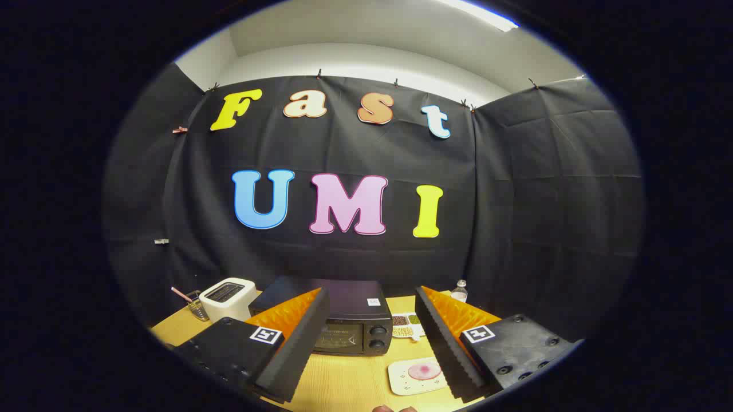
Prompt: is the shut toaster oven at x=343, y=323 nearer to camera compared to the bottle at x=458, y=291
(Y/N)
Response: Y

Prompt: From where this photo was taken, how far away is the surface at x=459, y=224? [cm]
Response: approximately 104.4 cm

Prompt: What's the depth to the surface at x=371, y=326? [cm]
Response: approximately 32.8 cm

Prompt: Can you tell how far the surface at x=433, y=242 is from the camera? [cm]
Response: approximately 99.0 cm

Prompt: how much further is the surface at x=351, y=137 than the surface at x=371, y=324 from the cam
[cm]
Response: approximately 55.2 cm

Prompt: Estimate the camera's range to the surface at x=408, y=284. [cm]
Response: approximately 93.9 cm

